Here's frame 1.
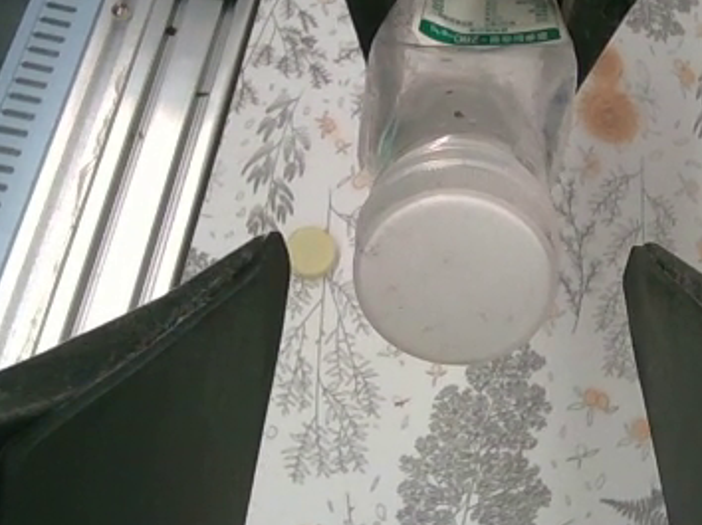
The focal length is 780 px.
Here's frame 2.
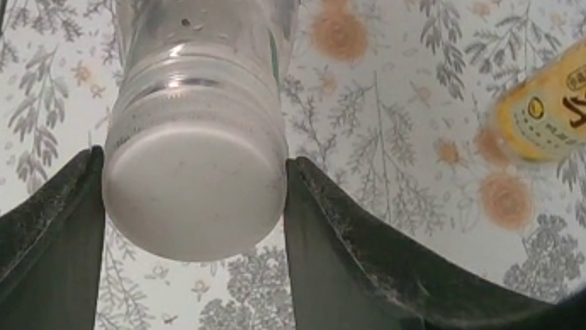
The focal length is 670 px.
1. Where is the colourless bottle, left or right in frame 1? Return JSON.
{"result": "right"}
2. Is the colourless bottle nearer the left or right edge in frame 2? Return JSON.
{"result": "left"}
